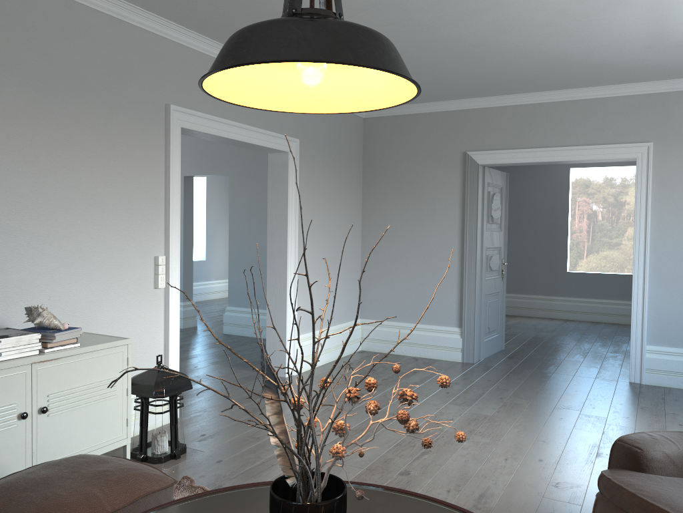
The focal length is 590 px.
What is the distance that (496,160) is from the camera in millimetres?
6027

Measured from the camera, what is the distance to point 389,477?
10.7 ft

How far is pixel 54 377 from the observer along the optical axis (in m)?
2.78

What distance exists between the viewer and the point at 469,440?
3866 mm

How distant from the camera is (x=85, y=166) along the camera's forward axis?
350 cm

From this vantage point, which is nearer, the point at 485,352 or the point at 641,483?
the point at 641,483

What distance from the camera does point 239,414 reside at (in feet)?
14.2

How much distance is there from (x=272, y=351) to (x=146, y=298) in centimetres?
181

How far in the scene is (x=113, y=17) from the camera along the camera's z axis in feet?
12.0

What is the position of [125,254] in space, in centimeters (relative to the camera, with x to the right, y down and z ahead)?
(-138, 1, 379)

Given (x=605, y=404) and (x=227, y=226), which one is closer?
(x=605, y=404)

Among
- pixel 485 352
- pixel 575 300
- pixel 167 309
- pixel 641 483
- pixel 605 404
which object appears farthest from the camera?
pixel 575 300

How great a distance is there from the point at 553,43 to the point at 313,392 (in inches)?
130

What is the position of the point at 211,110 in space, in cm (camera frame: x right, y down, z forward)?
(-98, -107, 447)

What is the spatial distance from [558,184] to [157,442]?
7.99 m

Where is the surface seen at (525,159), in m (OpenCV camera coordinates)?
(1.83, -0.93, 5.89)

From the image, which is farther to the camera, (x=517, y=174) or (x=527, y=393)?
(x=517, y=174)

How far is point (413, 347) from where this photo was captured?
648 centimetres

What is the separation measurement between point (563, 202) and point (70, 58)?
8.03m

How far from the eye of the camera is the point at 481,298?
6316 millimetres

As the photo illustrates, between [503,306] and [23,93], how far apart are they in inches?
213

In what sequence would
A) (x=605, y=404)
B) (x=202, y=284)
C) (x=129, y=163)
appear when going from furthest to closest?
1. (x=202, y=284)
2. (x=605, y=404)
3. (x=129, y=163)

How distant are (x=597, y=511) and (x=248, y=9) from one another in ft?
10.9
